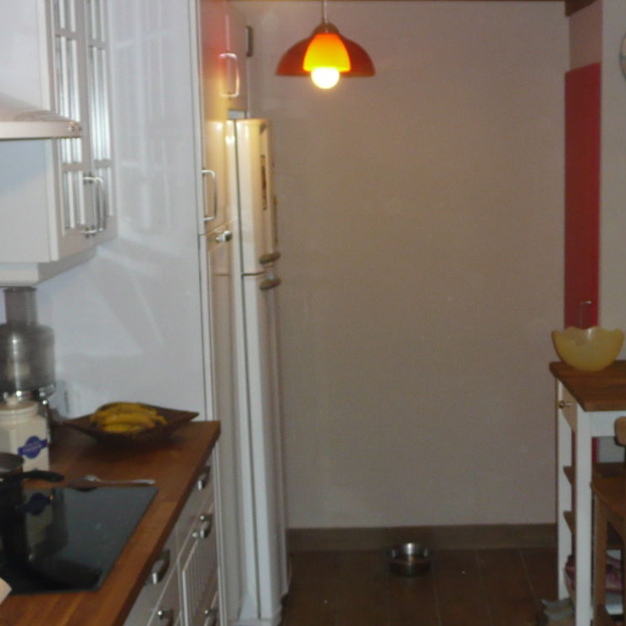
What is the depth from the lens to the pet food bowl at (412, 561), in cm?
441.5
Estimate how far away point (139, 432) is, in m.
2.889
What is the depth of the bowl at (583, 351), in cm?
388.6
